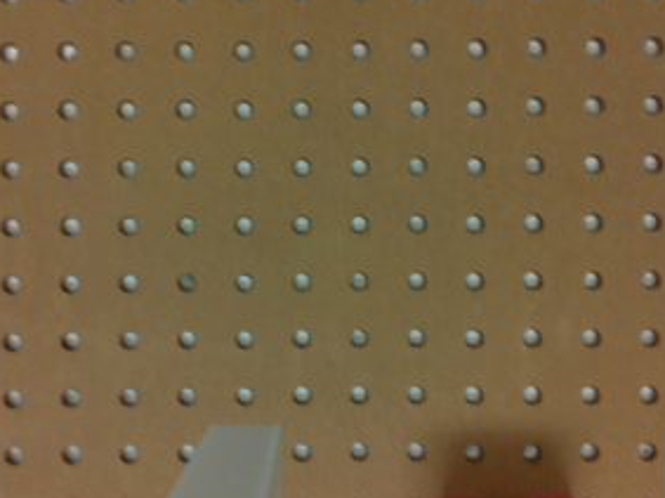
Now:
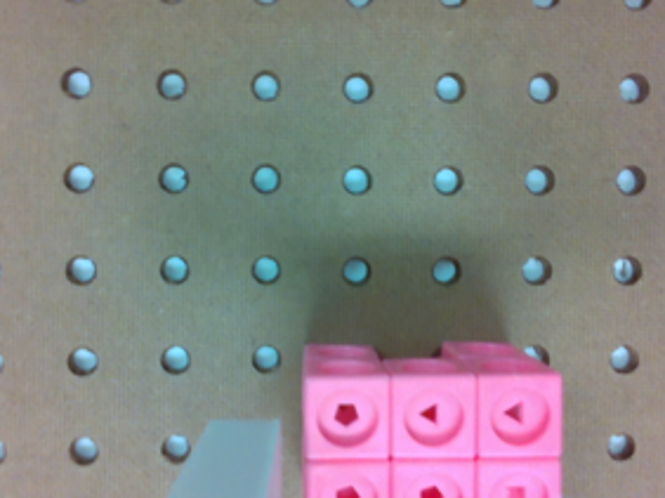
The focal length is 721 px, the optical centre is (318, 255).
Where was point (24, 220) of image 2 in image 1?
[267, 421]
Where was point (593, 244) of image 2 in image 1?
[625, 435]
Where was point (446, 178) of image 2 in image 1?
[530, 392]
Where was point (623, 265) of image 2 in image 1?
[645, 447]
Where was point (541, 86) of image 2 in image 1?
[590, 335]
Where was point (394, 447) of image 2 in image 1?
out of view
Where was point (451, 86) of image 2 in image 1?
[533, 335]
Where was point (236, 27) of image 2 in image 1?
[398, 302]
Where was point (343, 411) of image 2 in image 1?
out of view
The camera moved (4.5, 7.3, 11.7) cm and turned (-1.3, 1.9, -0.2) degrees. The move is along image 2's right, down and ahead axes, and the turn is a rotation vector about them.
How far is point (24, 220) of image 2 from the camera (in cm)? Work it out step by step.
Match in image 1: (267, 421)
Lens distortion: small
Corrected for the turn = (267, 421) rotated by (1.3, -1.9, 0.2) degrees = (243, 404)
Disparity in x = 243 - 24 = 219 px
Pixels from centre = 243 - 318 = -75 px
Depth = (focal length * move right - pixels from centre * move ahead) / disparity = (721 * 4.5 - (-75) * 11.7) / 219 = (3244.5 - (-877.5)) / 219 = 4122 / 219 = 18.8 cm
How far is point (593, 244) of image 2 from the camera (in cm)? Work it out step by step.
Match in image 1: (625, 435)
Lens distortion: small
Corrected for the turn = (625, 435) rotated by (1.3, -1.9, 0.2) degrees = (595, 416)
Disparity in y = 416 - 244 = 172 px
Pixels from centre = 416 - 255 = 161 px
Depth = (focal length * move down - pixels from centre * move ahead) / disparity = (721 * 7.3 - 161 * 11.7) / 172 = (5263.3 - 1883.7) / 172 = 3379.6 / 172 = 19.6 cm
